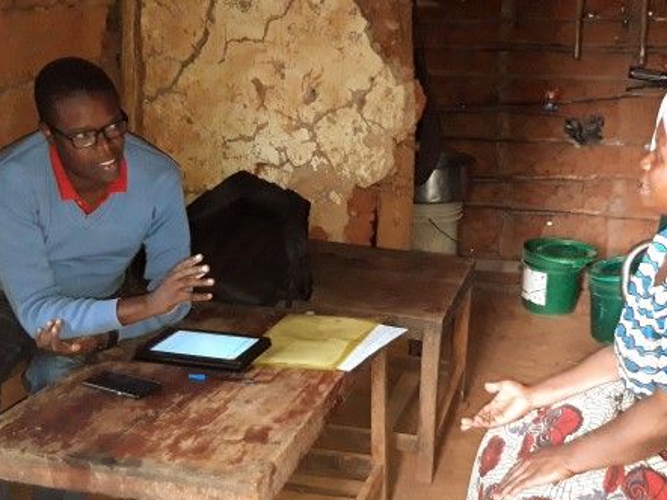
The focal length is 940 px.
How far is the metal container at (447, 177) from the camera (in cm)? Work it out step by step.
Edges: (415, 185), (468, 185)
Actual size across the view ≈ 28.7 cm
Apparent size = 468 − 415 = 53 px
Distance = focal length × actual size ÷ apparent size = 940 × 28.7 ÷ 53 = 509.0 cm
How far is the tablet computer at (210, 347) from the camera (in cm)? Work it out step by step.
Edges: (146, 343), (260, 355)
Actual size across the view ≈ 29.0 cm
Apparent size = √((260 − 146)² + (355 − 343)²) = 115 px
Distance = focal length × actual size ÷ apparent size = 940 × 29.0 ÷ 115 = 237.0 cm
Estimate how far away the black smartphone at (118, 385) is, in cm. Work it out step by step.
Edges: (86, 378), (158, 392)
Actual size across the view ≈ 16.8 cm
Apparent size = √((158 − 86)² + (392 − 378)²) = 73 px
Distance = focal length × actual size ÷ apparent size = 940 × 16.8 ÷ 73 = 216.3 cm
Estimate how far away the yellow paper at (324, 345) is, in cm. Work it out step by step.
Edges: (256, 363), (377, 324)
Actual size across the view ≈ 34.1 cm
Apparent size = √((377 − 256)² + (363 − 324)²) = 127 px
Distance = focal length × actual size ÷ apparent size = 940 × 34.1 ÷ 127 = 252.4 cm
